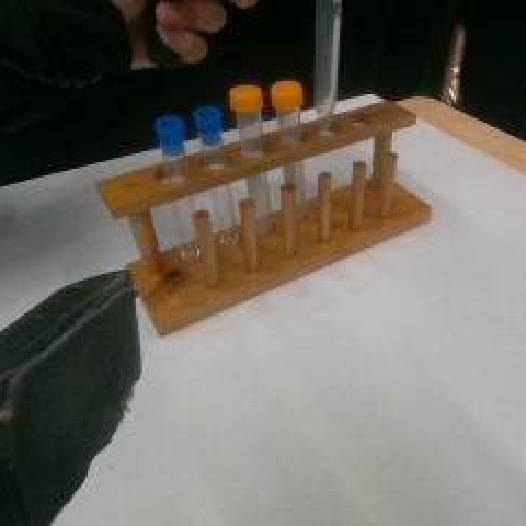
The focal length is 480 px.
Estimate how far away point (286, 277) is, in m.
0.35
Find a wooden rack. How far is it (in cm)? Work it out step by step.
Pixel: (360, 213)
Edge pixels: (142, 254), (396, 157)
Apparent size = sqrt((396 - 142)**2 + (254 - 157)**2) = 272 px
Actual size ~ 19.7 cm
Depth = focal length * actual size / apparent size = 480 * 19.7 / 272 = 34.8 cm
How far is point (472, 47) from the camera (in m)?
1.44
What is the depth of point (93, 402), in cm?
7.1
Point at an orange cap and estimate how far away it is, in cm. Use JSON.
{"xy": [286, 88], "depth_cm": 31.2}
